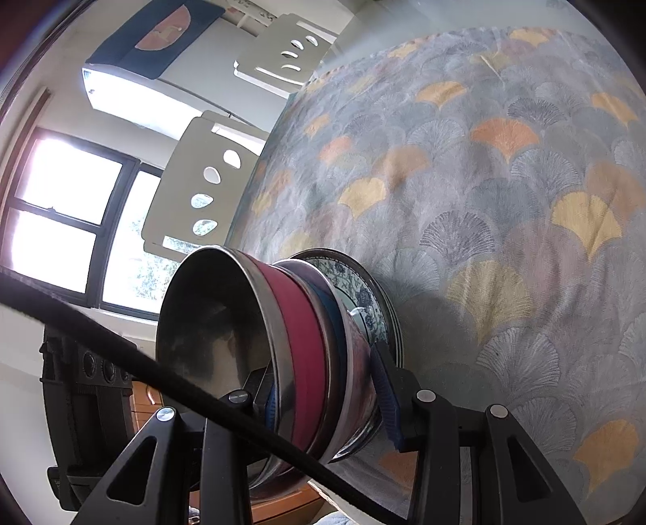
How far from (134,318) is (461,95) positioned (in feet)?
5.786

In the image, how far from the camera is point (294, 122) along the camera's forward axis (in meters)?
0.354

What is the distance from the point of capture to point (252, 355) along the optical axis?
0.543 ft

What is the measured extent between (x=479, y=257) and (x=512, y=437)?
11.4 cm

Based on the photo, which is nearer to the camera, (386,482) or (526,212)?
(526,212)

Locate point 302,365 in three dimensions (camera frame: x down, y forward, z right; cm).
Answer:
(3.0, 8.9, -0.8)

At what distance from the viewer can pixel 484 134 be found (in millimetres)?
139

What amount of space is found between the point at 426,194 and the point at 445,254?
0.052 meters

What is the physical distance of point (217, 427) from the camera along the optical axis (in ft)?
0.205

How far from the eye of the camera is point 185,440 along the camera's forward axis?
64 millimetres

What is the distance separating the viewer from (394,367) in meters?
0.098

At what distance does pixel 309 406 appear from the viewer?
0.284 feet

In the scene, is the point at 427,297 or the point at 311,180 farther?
the point at 311,180

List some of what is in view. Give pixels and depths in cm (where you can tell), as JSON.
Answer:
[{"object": "window", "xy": [68, 218]}, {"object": "table", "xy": [504, 210], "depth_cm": 12.6}]

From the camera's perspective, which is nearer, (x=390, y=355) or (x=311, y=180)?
(x=390, y=355)

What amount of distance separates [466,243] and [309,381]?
130 mm

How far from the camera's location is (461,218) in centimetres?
14.8

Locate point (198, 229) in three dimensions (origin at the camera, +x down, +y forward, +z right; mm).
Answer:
(-120, 480, -270)
